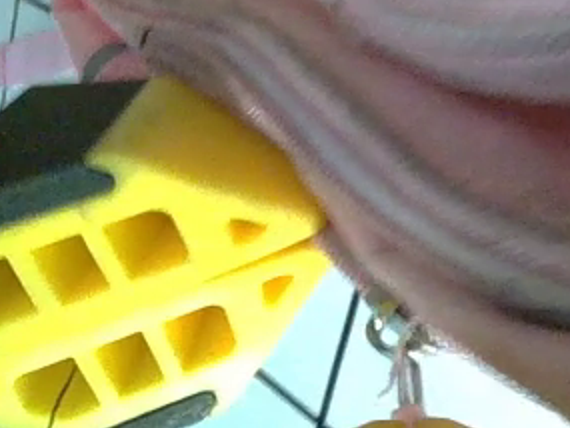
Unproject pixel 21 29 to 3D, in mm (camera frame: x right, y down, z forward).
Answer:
(-152, -108, 478)

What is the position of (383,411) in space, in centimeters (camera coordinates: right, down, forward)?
(3.7, 7.2, 29.2)

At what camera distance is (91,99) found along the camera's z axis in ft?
0.464

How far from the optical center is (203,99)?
13.8cm

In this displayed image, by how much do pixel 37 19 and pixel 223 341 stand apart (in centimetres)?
37.3

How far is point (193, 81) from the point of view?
5.51 inches

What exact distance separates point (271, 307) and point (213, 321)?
11 millimetres

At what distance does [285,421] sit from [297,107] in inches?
9.29

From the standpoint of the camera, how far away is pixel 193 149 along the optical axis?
12.7cm

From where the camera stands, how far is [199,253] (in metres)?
0.127

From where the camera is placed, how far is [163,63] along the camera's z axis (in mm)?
144

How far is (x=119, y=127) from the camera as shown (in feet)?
0.413

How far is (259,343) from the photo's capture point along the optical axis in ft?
0.452

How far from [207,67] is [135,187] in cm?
2.7

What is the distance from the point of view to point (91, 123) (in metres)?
0.131

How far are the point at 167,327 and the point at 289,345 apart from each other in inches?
7.82

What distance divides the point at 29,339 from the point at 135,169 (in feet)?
0.105

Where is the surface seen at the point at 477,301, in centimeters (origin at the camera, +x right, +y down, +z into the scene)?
(2.5, 1.1, 10.1)
